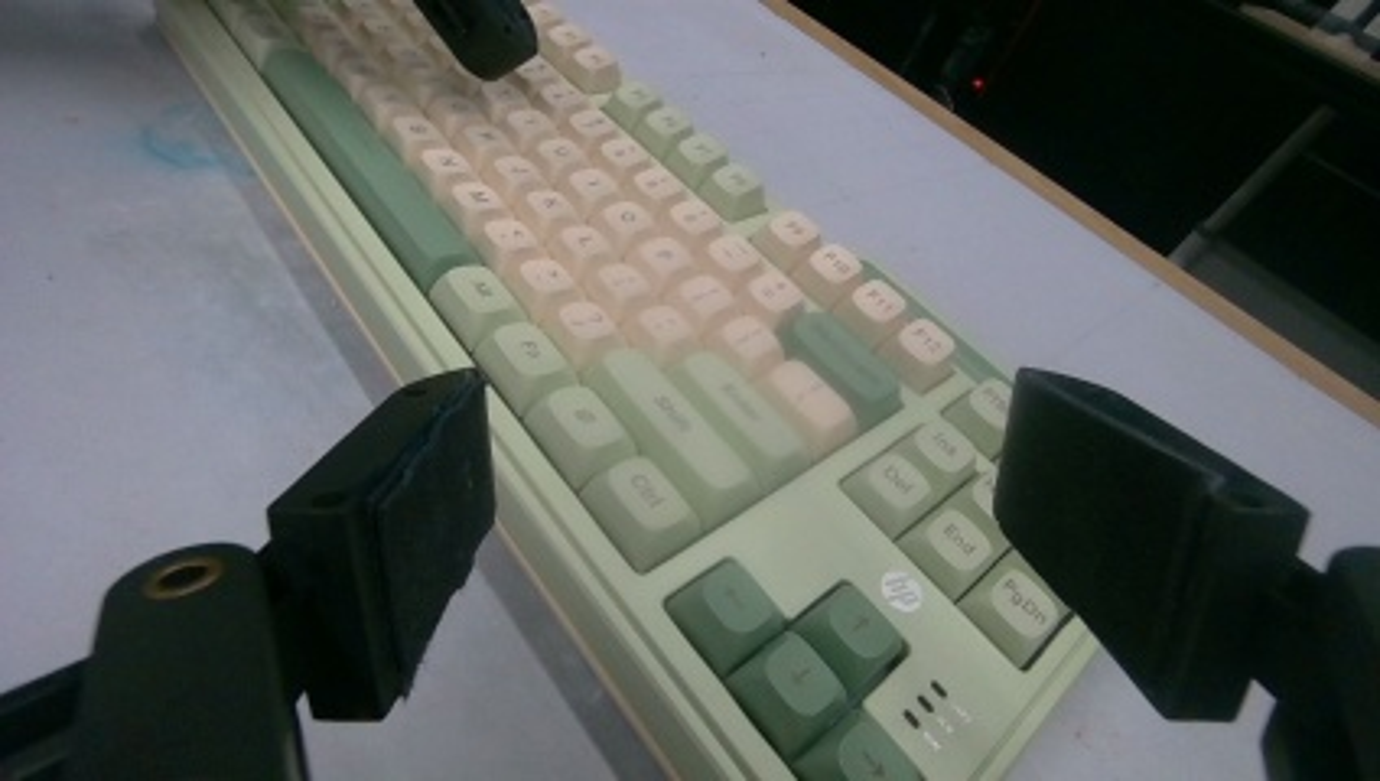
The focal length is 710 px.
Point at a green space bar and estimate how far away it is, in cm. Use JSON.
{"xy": [408, 219], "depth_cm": 19.0}
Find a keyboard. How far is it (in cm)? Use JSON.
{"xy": [750, 405], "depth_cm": 17.7}
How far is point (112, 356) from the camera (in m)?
0.168
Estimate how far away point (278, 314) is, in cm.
19.2
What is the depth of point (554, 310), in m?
0.182
